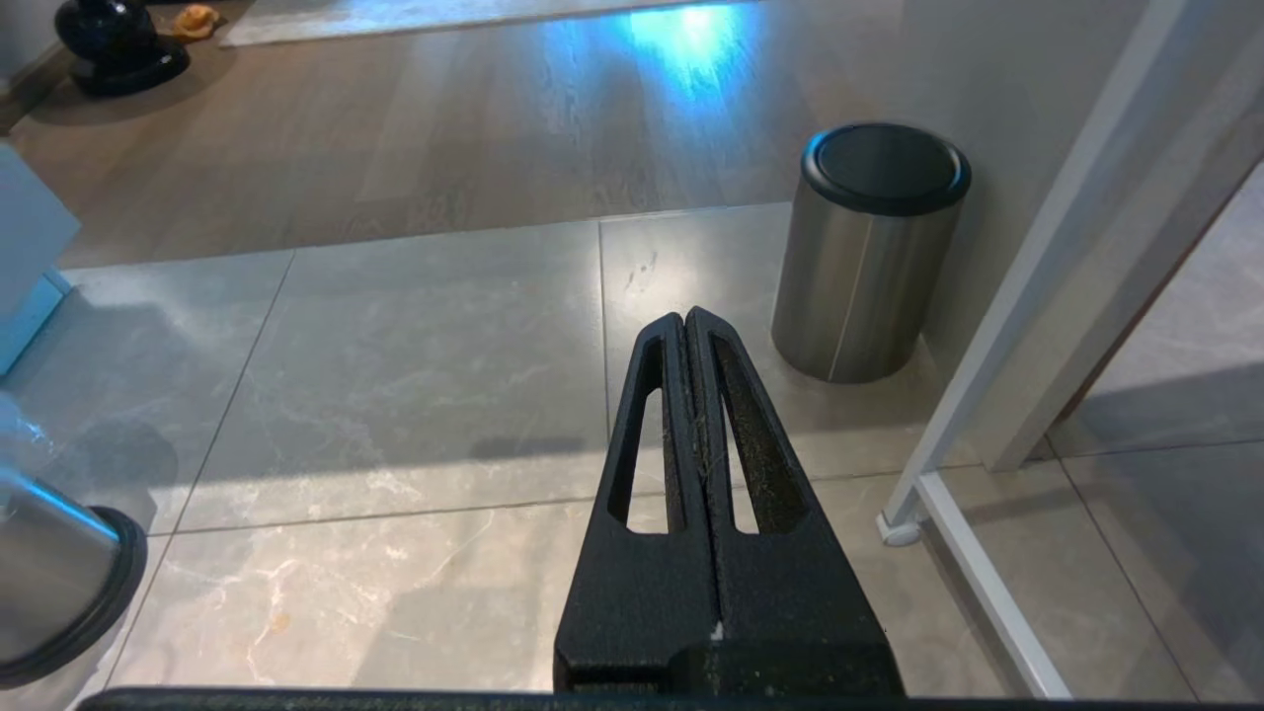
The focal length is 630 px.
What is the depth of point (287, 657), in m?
0.734
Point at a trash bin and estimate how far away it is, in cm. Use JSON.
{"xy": [884, 181], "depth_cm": 76.1}
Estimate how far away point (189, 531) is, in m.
0.847
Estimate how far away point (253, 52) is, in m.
1.824
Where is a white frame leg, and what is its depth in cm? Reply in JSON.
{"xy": [1134, 82], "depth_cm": 35.2}
